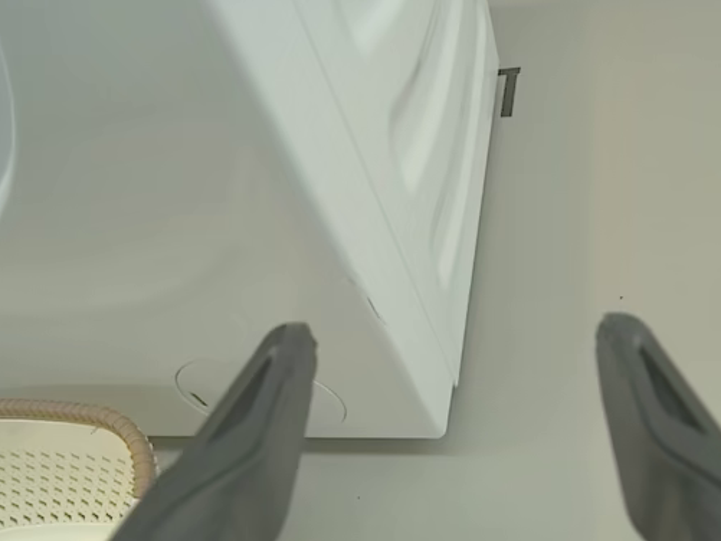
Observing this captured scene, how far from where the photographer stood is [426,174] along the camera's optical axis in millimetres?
446

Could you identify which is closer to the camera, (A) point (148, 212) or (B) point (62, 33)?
(B) point (62, 33)

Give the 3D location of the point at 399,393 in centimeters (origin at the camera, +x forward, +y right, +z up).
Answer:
(43.7, 2.5, -7.5)

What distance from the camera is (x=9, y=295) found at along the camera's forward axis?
16.65 inches

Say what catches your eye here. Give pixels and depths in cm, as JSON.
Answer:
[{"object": "washing machine", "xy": [144, 91], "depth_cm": 27.5}]

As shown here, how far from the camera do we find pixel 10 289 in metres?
0.419

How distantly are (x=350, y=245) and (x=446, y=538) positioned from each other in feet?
0.769

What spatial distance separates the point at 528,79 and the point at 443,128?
304 millimetres

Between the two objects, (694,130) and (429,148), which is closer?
(429,148)

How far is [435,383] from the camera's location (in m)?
0.450

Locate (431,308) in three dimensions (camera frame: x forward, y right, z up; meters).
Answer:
(0.446, 0.045, -0.024)

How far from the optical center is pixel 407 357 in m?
0.407

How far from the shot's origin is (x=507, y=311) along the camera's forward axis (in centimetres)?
55.9

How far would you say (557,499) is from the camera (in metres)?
0.454

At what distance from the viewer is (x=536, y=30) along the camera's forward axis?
794 millimetres

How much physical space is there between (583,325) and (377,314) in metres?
0.225

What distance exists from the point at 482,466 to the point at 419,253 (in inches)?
6.46

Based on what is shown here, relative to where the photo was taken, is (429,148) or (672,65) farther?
(672,65)
